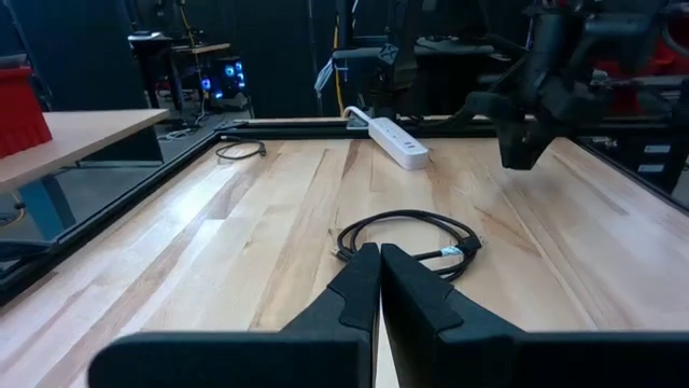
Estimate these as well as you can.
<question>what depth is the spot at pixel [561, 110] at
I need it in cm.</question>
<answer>Approximately 42.0 cm.</answer>
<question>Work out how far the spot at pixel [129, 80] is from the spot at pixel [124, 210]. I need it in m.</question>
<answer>roughly 3.065 m</answer>
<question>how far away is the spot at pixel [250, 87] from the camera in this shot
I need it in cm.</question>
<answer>Looks like 267.0 cm.</answer>
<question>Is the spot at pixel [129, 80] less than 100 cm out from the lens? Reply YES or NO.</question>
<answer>NO.</answer>
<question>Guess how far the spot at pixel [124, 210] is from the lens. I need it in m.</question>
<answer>0.489 m, roughly.</answer>
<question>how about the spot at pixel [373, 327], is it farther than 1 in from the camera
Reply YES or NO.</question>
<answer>YES.</answer>
